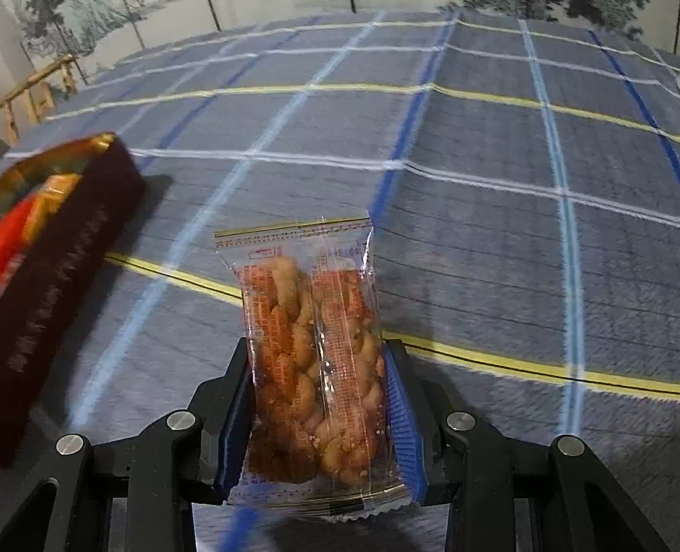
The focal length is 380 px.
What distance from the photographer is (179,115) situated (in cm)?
33.9

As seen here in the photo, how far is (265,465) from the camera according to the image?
9.9 cm

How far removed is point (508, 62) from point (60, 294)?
424mm

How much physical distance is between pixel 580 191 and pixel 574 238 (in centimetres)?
4.1

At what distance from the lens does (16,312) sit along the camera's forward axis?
0.149m

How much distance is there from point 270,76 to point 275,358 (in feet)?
1.134

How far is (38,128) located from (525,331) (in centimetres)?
77.3

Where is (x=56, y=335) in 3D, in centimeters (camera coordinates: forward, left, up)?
(17.8, 16.6, -3.9)

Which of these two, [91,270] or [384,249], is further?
[91,270]

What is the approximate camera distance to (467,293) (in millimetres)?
162

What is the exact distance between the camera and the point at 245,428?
0.304 ft

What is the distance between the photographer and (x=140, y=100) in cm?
40.7

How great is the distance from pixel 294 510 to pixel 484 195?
178 mm

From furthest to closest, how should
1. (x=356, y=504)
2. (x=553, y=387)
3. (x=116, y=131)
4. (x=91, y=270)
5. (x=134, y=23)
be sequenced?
(x=134, y=23) > (x=116, y=131) > (x=91, y=270) > (x=553, y=387) > (x=356, y=504)

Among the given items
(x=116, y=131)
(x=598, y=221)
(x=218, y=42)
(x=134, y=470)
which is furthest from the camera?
(x=218, y=42)

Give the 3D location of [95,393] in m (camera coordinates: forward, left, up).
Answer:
(0.156, 0.121, -0.061)

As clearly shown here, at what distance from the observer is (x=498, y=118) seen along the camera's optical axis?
24.4 centimetres

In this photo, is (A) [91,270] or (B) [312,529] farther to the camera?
(A) [91,270]

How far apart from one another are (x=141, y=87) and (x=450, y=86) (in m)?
0.432

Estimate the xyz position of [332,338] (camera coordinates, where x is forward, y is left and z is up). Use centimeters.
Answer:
(11.5, 0.2, -1.9)

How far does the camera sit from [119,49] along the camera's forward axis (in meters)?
1.293

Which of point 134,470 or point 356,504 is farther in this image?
point 356,504

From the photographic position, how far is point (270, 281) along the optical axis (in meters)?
0.125
